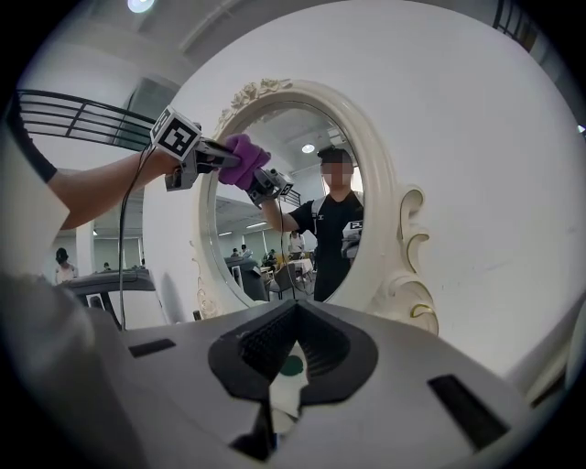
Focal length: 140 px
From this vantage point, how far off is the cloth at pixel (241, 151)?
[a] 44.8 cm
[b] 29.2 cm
b
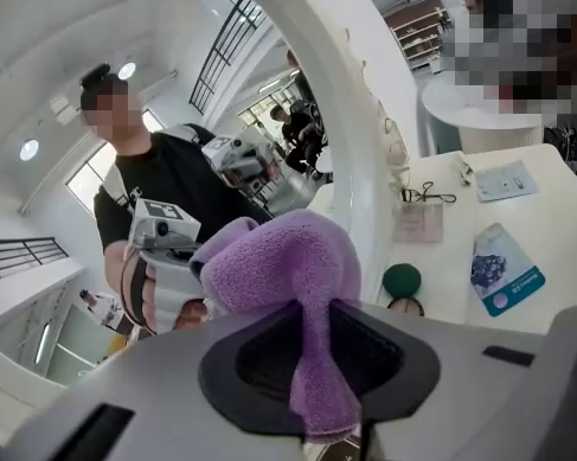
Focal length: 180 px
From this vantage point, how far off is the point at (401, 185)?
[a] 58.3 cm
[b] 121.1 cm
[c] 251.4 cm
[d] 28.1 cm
d
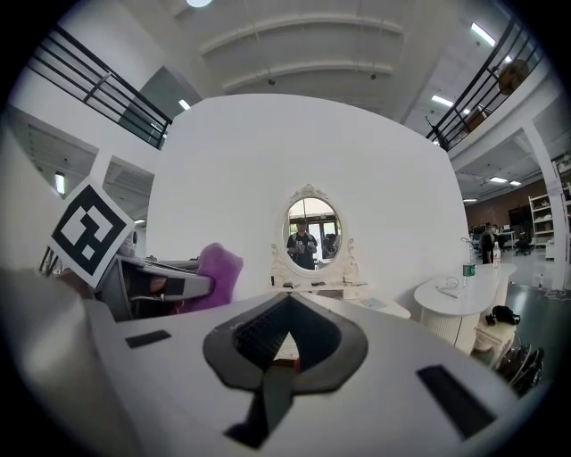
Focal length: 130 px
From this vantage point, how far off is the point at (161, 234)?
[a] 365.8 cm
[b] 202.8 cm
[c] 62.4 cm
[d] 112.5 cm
d
